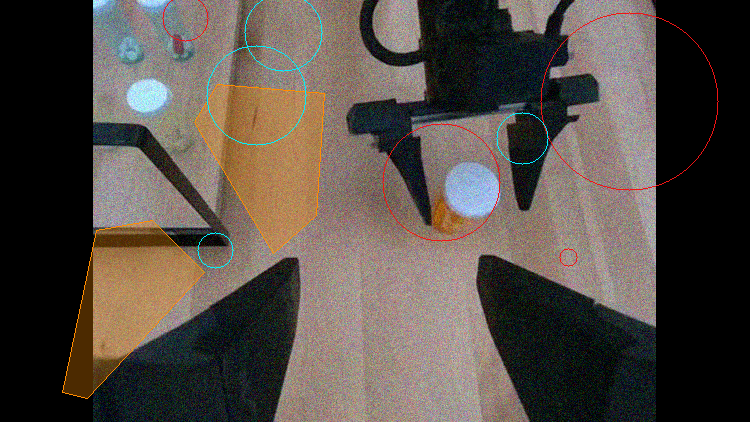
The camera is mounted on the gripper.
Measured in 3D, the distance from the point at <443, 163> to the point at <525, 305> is 304 mm.
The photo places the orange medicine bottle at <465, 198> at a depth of 298 mm.
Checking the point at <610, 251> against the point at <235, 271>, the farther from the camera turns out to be the point at <610, 251>.
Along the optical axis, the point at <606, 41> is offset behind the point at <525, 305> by 374 mm.
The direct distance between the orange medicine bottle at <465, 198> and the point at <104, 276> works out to 305 mm.
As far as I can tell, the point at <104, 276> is 308 mm from the camera.
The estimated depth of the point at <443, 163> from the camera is 381 mm.
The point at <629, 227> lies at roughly 383 mm from the camera.
